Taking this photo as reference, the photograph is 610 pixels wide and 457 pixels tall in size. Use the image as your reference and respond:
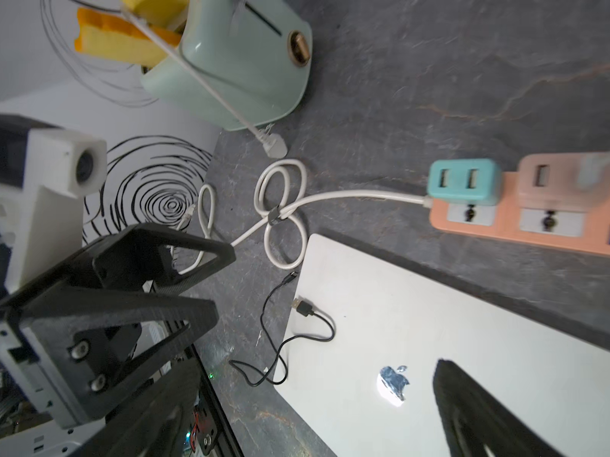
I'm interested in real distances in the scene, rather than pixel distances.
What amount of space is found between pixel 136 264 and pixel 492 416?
24.0cm

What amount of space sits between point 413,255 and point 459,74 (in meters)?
0.176

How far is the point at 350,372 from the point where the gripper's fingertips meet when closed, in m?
0.219

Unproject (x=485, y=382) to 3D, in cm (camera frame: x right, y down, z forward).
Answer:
(14.8, 11.7, 20.2)

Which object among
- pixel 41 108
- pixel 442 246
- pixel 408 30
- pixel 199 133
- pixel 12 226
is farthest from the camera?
pixel 199 133

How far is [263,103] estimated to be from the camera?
1.177 feet

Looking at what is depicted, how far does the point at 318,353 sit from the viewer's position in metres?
0.314

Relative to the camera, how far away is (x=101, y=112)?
48.6cm

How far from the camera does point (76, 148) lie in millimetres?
141

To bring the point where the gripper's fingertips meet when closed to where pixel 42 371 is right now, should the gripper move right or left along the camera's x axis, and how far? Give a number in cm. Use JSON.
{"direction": "left", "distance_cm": 13.0}

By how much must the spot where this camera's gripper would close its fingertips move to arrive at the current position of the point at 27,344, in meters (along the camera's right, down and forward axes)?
(-0.144, 0.004, 0.040)

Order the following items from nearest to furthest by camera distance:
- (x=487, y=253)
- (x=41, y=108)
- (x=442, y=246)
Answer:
1. (x=487, y=253)
2. (x=442, y=246)
3. (x=41, y=108)

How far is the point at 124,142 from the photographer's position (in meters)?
0.528

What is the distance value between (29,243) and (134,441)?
136 millimetres

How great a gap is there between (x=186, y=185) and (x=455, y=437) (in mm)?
671

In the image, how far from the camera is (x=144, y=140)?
54.6cm

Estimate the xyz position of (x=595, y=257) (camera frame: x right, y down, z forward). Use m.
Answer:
(0.212, 0.020, 0.177)

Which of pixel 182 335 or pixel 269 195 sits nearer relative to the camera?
pixel 182 335

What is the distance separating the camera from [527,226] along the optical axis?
0.181m

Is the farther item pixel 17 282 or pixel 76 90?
pixel 76 90

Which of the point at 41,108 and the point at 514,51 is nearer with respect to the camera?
the point at 514,51

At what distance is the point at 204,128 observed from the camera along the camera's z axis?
605 millimetres

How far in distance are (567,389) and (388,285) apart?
14.3 centimetres

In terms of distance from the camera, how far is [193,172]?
63.4 cm

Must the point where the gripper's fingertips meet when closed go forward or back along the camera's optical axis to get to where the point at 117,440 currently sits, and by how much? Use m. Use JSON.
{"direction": "back", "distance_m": 0.033}

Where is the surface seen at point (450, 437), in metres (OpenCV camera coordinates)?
(0.049, 0.065, 0.084)

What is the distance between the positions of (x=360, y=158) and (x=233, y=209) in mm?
271
